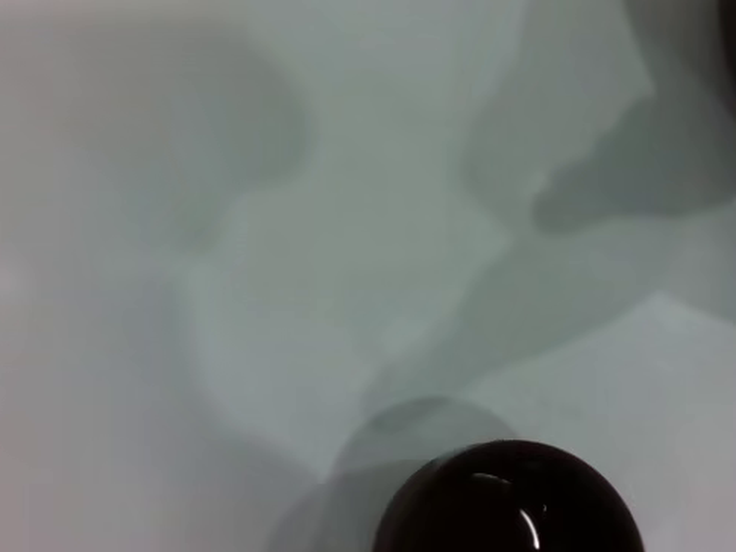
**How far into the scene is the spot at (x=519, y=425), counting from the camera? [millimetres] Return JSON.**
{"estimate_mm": 199}

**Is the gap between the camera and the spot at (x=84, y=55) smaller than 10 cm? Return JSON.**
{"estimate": false}

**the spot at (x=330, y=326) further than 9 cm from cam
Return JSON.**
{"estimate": true}

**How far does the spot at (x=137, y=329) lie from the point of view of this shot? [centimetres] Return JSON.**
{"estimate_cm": 18.2}

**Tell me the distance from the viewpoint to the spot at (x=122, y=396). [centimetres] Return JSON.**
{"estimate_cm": 18.0}

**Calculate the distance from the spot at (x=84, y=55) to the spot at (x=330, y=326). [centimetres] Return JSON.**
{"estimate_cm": 7.5}

